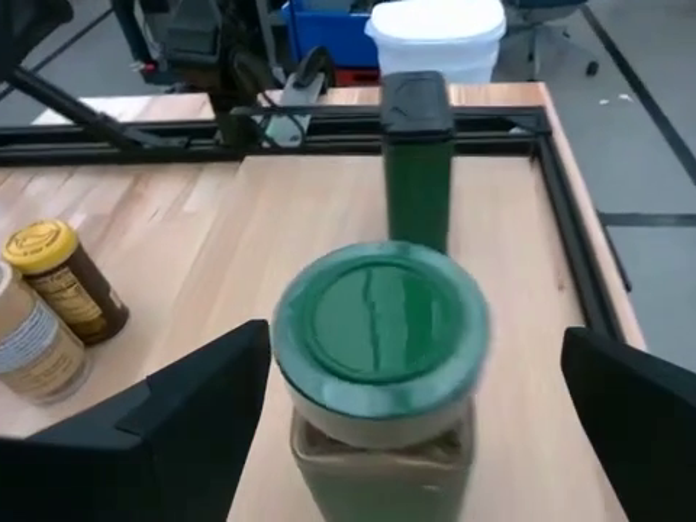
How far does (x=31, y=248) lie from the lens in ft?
1.156

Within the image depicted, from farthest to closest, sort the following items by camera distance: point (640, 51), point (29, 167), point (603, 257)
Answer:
point (640, 51), point (29, 167), point (603, 257)

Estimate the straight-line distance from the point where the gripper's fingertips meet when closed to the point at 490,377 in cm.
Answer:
11.0

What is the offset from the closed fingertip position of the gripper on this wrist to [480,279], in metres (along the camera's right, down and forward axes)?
(0.052, -0.010, 0.130)

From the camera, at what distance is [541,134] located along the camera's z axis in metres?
0.546

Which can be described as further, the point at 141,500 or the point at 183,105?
the point at 183,105

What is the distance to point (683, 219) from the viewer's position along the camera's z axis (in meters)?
1.560

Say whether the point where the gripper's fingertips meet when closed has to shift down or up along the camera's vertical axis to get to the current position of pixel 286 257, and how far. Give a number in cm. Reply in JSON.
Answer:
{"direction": "up", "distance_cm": 2.2}

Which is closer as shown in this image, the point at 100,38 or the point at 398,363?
the point at 398,363

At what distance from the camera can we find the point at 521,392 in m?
0.198

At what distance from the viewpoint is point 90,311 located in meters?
0.396

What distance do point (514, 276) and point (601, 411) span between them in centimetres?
15.4

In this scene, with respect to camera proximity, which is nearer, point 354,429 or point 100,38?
point 354,429

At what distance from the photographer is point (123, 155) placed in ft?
2.023

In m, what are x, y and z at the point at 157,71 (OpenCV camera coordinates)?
(-0.957, -0.953, 2.417)

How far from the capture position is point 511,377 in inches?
7.92

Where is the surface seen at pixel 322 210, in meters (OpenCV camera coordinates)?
(-0.015, -0.030, 0.289)

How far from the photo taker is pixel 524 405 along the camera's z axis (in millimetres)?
196

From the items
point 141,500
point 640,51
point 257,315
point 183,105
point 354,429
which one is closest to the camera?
point 141,500

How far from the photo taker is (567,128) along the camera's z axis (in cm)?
200.4

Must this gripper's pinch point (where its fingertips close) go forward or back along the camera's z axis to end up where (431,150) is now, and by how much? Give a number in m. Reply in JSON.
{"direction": "forward", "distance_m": 0.085}

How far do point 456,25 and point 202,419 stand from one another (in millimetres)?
1578

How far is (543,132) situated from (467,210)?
1.110ft

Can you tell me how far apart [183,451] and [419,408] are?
0.038m

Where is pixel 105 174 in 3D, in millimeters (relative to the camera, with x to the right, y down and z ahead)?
(-308, -109, 612)

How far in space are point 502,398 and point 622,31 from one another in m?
3.228

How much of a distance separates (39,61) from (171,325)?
370.7 centimetres
